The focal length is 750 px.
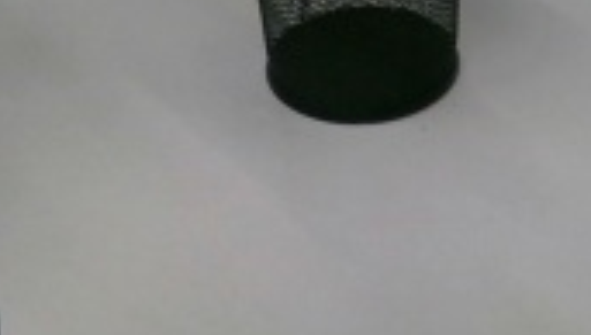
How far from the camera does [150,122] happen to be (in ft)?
1.036

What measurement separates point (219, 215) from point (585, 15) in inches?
7.56

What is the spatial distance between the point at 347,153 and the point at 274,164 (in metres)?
0.028

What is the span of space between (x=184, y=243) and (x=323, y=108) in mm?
80

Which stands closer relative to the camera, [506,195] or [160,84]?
[506,195]

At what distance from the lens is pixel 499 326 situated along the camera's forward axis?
8.82 inches

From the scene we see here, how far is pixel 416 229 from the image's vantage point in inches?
10.07

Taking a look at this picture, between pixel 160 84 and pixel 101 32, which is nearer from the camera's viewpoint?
pixel 160 84

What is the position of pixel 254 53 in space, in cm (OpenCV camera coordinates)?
(-1.9, -5.2, 34.6)

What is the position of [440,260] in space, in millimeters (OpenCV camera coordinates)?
(47, 30, 245)

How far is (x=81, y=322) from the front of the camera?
243 mm

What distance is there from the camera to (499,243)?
0.809 feet

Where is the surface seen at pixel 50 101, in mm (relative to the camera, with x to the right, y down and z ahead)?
(-110, -29, 336)

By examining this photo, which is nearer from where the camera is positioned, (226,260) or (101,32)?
(226,260)

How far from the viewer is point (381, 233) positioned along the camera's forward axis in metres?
0.256

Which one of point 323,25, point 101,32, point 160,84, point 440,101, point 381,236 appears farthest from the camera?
point 101,32

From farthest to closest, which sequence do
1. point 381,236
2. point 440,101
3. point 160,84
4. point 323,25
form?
1. point 160,84
2. point 440,101
3. point 323,25
4. point 381,236

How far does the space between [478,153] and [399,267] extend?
0.063 m

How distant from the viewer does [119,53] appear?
1.180ft

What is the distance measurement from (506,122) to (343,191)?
7.1 centimetres

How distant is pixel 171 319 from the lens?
9.42 inches

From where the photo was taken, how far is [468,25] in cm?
34.4

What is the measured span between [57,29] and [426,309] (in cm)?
25.0
